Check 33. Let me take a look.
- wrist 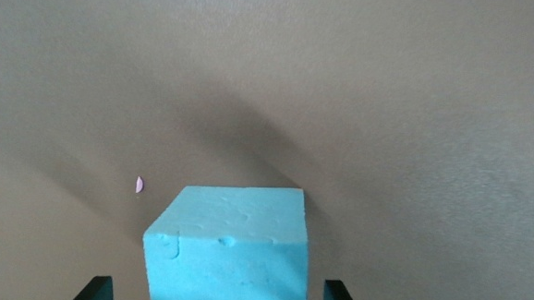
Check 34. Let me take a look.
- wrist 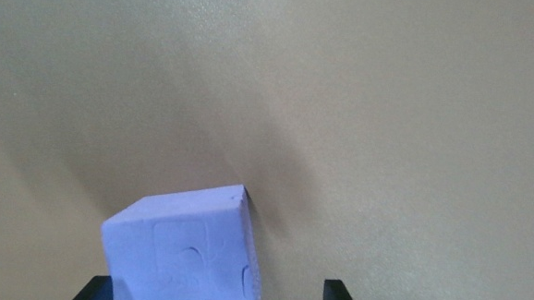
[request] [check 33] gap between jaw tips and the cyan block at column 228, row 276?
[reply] 4.1 cm
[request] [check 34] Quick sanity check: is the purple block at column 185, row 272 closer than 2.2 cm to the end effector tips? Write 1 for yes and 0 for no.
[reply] 0
